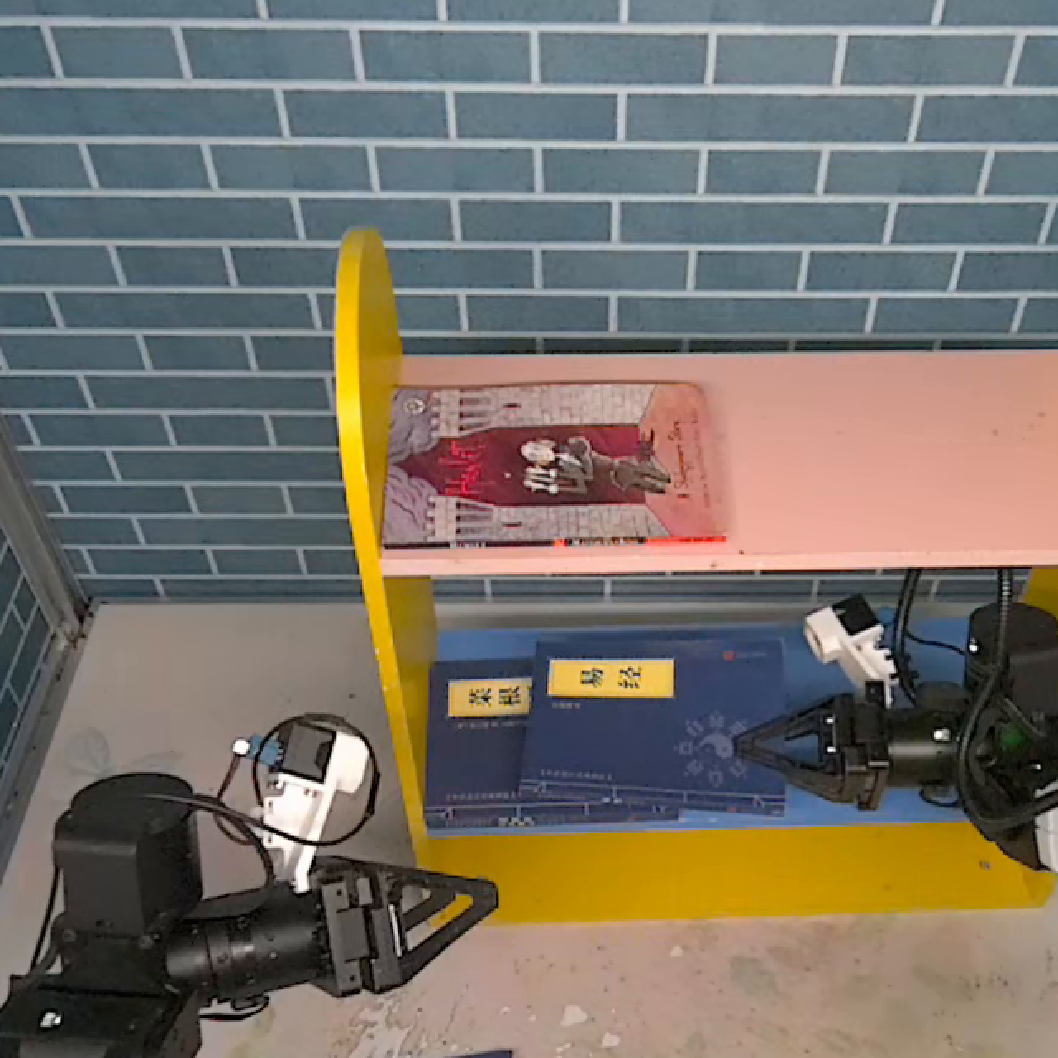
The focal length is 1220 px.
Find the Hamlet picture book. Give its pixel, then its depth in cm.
(508, 465), 73.8 cm
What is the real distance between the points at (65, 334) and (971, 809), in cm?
84.6
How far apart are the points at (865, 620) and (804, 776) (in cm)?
12.8
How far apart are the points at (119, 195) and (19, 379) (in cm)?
21.9
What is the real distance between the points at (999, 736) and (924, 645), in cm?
13.9
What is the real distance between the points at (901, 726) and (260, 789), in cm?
42.8
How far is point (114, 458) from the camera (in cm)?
115.7
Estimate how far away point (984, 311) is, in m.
1.033
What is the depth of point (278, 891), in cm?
65.6
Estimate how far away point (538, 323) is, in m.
1.042
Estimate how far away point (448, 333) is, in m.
1.056
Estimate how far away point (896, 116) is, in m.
0.908
